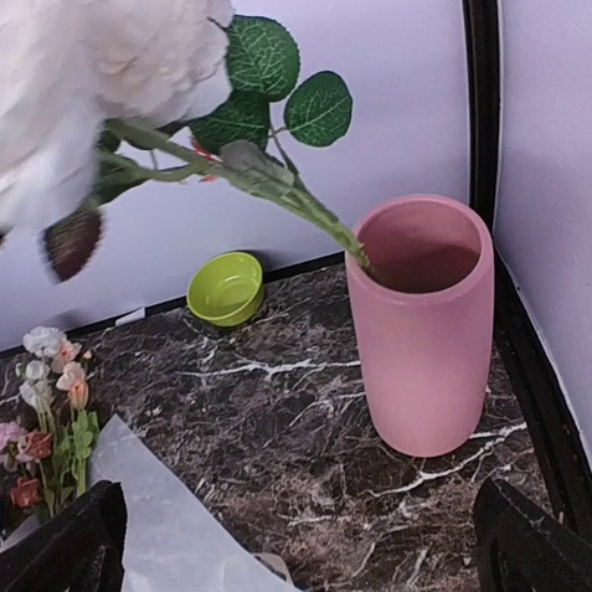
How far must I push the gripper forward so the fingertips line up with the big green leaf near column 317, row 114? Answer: Approx. 12.0 cm.
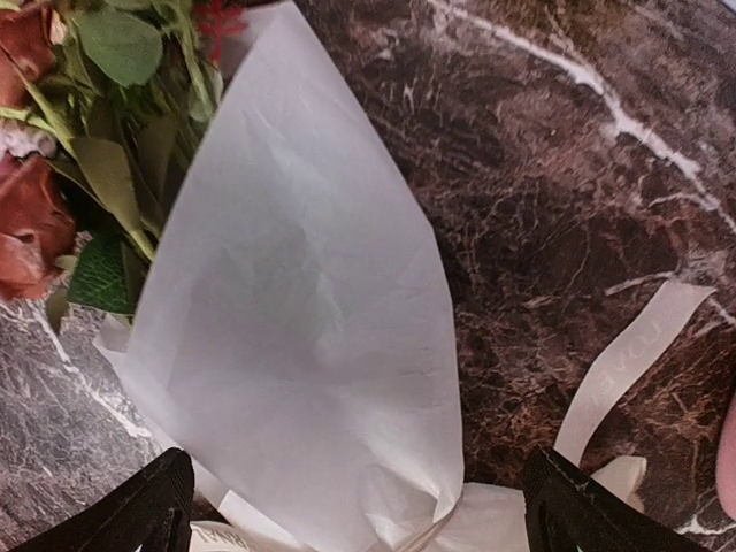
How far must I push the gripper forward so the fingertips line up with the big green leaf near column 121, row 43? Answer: Approx. 5.7 cm.
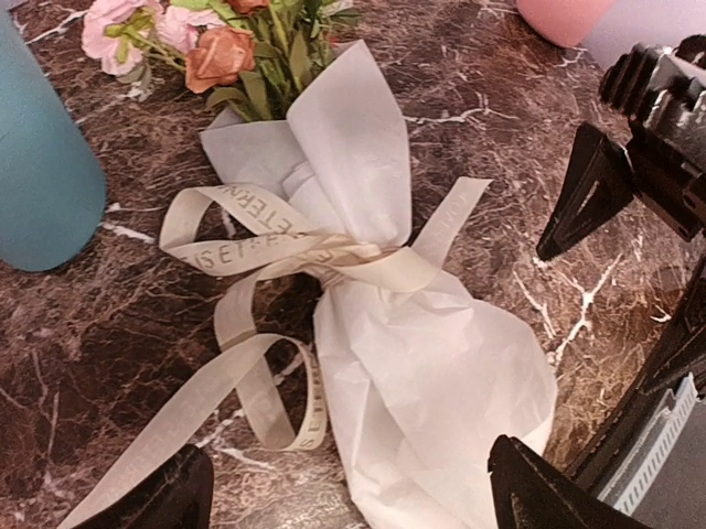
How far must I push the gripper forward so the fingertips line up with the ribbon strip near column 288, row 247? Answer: Approx. 11.7 cm.
